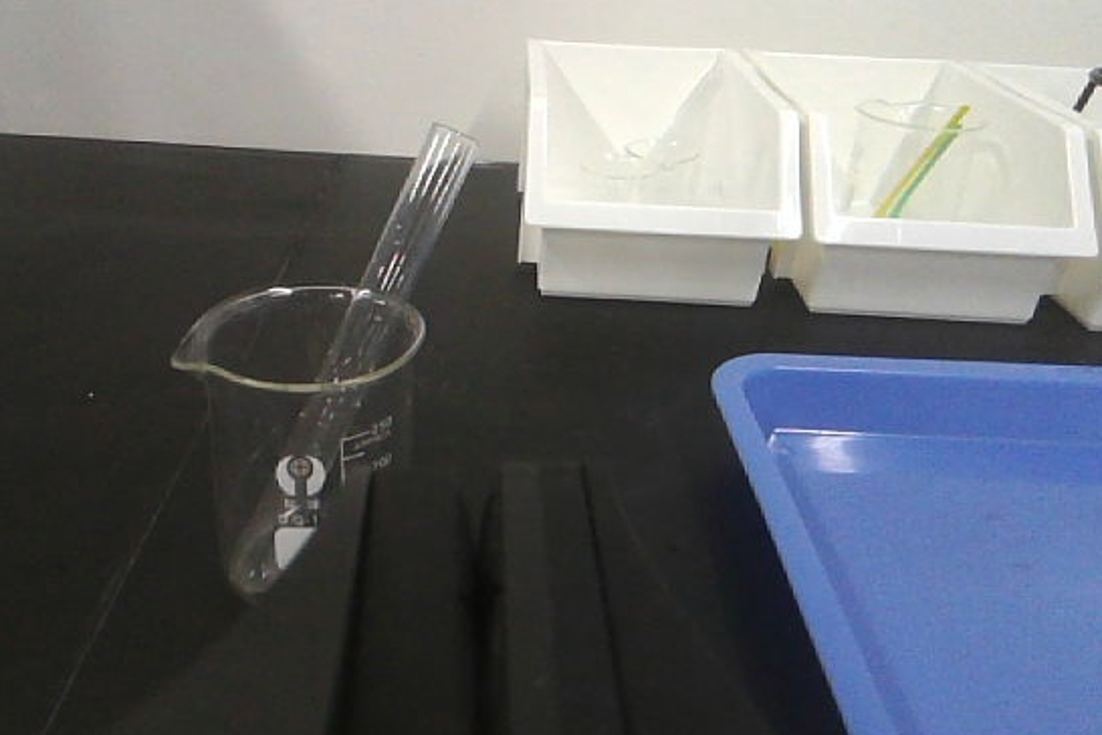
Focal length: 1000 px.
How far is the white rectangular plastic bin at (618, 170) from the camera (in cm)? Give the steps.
Physical size ≈ 15.4 cm
Opposite edges: (521, 166), (797, 180)
Size in the image = √((797 - 521)² + (180 - 166)²) = 276 px
Depth = focal length · physical size / size in the image = 1000 · 15.4 / 276 = 55.8 cm
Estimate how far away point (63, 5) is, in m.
0.807
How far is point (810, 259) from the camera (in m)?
0.580
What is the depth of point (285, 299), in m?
0.363
